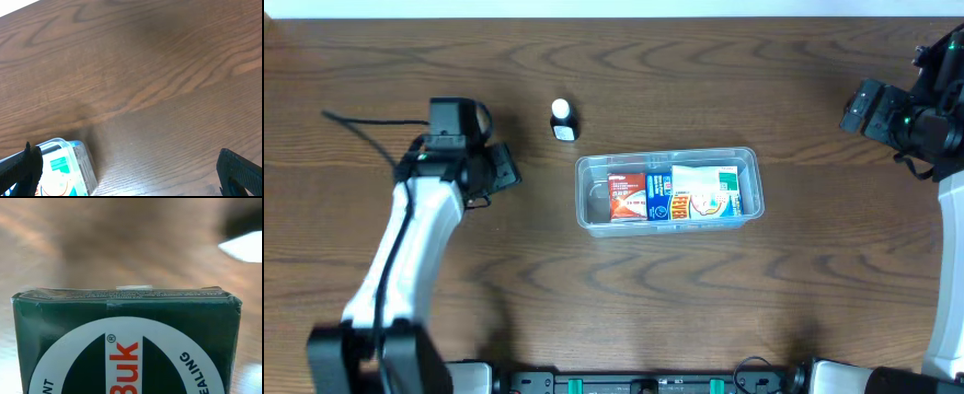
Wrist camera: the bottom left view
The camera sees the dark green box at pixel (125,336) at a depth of 6.7 centimeters.
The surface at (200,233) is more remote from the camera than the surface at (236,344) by 16.4 centimeters.
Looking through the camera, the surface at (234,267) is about 24.2 centimeters away.
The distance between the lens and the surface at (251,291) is 24.6 centimeters.
